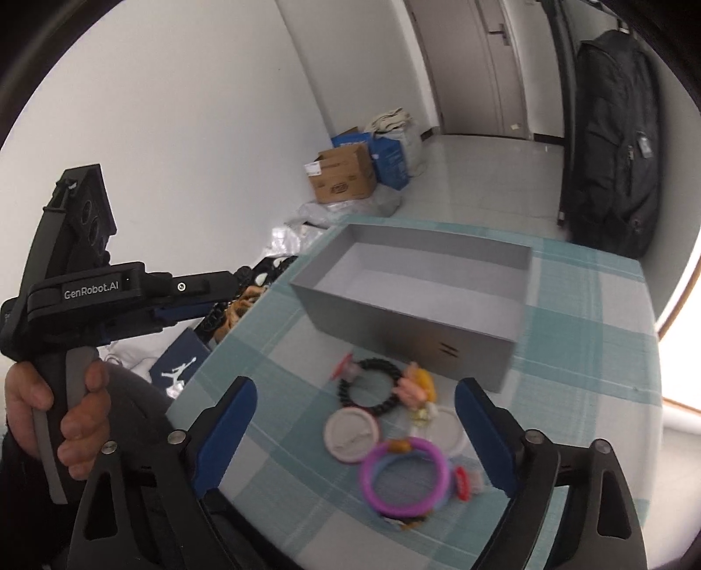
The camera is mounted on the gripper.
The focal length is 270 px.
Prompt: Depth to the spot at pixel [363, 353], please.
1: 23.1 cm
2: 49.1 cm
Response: 1

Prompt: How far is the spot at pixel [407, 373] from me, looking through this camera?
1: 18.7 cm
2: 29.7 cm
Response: 1

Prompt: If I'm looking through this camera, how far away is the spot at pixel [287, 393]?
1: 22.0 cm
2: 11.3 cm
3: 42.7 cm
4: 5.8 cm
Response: 1

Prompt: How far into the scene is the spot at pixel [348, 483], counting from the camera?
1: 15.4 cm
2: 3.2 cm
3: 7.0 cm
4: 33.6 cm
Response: 1

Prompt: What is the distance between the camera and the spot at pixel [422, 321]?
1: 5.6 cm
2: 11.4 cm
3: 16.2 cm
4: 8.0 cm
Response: 3

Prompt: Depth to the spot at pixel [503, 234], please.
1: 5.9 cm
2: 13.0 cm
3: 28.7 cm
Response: 3

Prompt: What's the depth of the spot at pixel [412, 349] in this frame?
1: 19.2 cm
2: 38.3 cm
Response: 1

